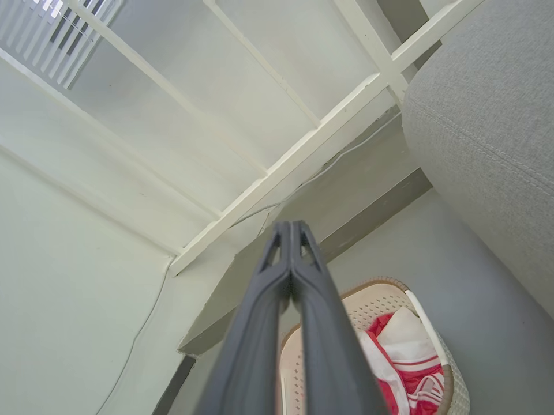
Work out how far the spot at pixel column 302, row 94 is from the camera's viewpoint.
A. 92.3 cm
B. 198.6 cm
A

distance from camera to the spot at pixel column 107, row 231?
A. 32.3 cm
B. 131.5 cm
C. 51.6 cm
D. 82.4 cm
D

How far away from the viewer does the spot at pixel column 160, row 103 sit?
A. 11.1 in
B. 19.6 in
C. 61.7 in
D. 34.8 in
D

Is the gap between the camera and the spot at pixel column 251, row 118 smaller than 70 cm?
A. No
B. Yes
A

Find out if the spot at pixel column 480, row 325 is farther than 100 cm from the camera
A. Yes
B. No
B

